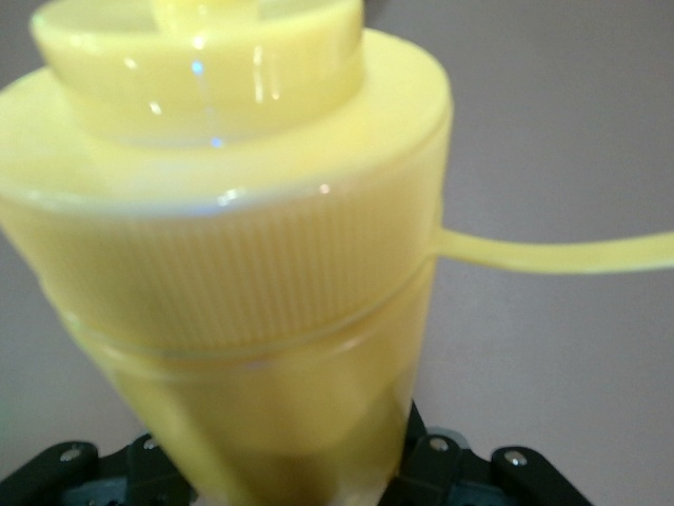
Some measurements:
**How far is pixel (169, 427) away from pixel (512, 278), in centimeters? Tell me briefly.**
The vector from pixel (169, 427) to pixel (512, 278) has a length of 37.2 cm.

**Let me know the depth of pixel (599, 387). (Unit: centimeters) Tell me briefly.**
From the viewpoint of this photo, pixel (599, 387) is 36.7 cm away.

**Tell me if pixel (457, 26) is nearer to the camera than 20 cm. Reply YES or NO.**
NO.

